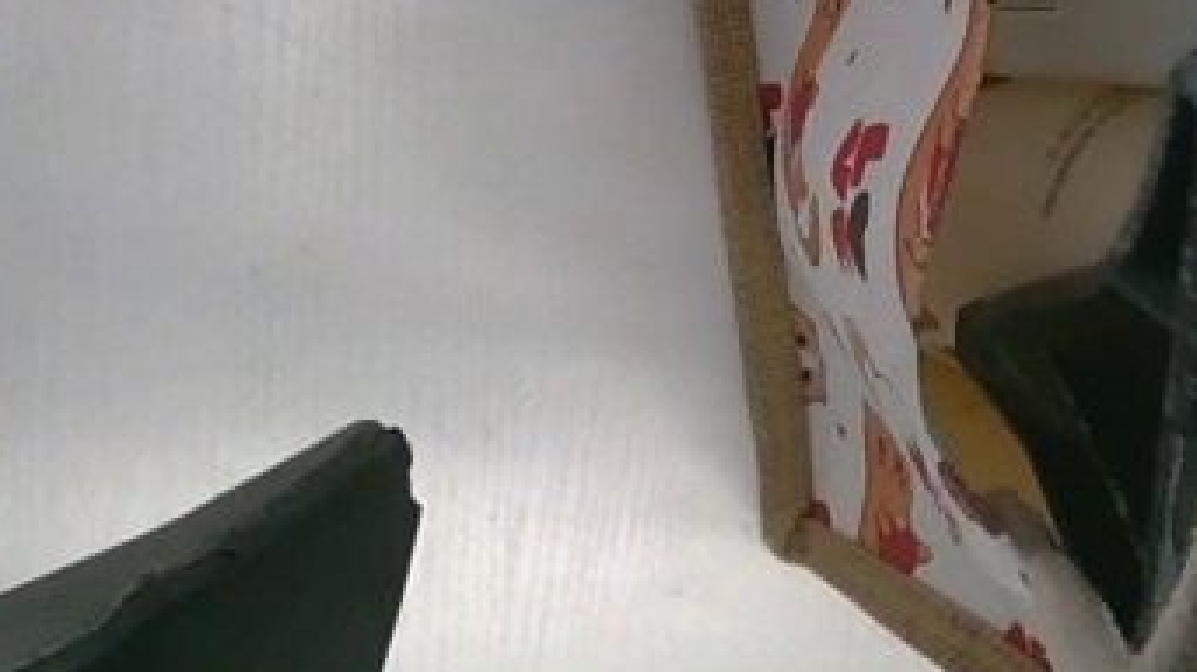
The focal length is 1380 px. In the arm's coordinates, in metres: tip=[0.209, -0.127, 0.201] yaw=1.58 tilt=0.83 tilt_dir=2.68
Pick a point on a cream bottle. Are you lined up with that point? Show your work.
Cream bottle: pixel (1062, 169)
Going straight down, the gripper lands at: (445, 239)
Offset right in the image: about 0.080 m
Offset up in the image: about 0.022 m
Image right, in the arm's axes = (cos(yaw), sin(yaw)) = (cos(1.58), sin(1.58)) = (-0.009, 1.000)
Image up, in the arm's axes = (-sin(yaw), cos(yaw)) = (-1.000, -0.009)
Move = offset right * image right + offset up * image up = 0.080 * (-0.009, 1.000) + 0.022 * (-1.000, -0.009) = (-0.023, 0.080) m
Goal = tip + move = (0.209, -0.127) + (-0.023, 0.080) = (0.186, -0.047) m
Length of the move = sqrt((-0.023)^2 + 0.080^2) = 0.083 m
Lined up (within 0.02 m)? 0.083 >= 0.02, so no
